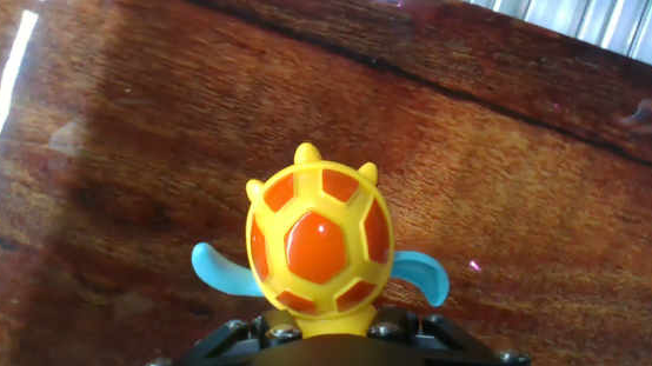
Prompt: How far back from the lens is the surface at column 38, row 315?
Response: roughly 393 mm

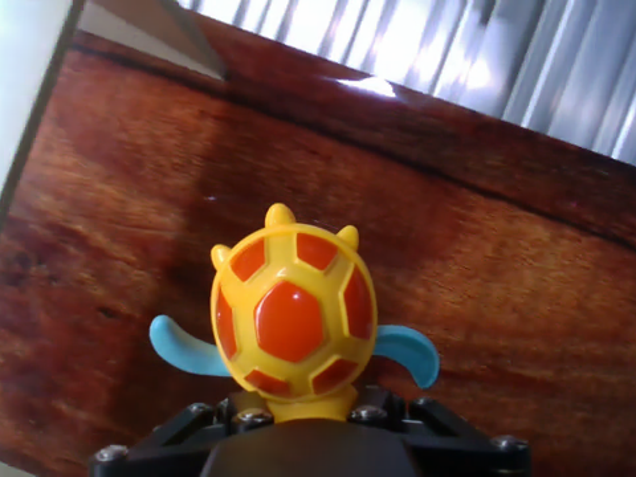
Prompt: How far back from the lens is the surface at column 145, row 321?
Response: roughly 500 mm

